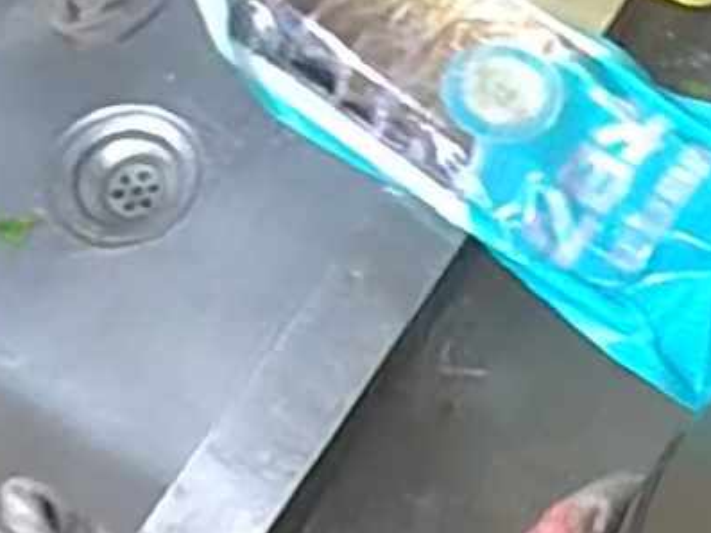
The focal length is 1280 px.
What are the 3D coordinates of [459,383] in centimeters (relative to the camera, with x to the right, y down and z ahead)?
(5.8, 6.6, 71.6)

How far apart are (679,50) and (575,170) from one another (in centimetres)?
21.8

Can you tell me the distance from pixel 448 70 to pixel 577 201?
3.88 inches

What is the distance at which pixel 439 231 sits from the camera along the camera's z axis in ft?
2.239

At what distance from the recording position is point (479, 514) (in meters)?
0.705

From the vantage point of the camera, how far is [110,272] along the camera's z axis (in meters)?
0.983

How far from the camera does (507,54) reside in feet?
2.237

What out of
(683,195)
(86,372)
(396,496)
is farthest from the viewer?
(86,372)

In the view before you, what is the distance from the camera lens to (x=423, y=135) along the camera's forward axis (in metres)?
0.671

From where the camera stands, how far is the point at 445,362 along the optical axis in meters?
0.719

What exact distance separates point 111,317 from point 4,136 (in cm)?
16.8

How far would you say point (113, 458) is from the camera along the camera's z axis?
3.025 ft

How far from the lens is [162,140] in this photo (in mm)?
1018

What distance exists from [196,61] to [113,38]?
0.231 ft

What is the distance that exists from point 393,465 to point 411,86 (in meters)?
0.209

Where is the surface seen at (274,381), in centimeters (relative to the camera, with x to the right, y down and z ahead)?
(-3.9, 5.8, 65.7)

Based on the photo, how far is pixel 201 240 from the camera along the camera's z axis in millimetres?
983

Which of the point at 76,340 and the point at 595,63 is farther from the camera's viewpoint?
the point at 76,340

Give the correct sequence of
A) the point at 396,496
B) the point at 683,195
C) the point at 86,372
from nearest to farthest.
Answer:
the point at 683,195, the point at 396,496, the point at 86,372

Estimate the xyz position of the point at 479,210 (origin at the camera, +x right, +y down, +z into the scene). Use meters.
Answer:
(0.064, -0.029, 0.661)

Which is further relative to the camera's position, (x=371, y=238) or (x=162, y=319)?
(x=162, y=319)

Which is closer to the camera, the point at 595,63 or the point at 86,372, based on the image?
the point at 595,63

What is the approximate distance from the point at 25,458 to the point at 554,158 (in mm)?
463
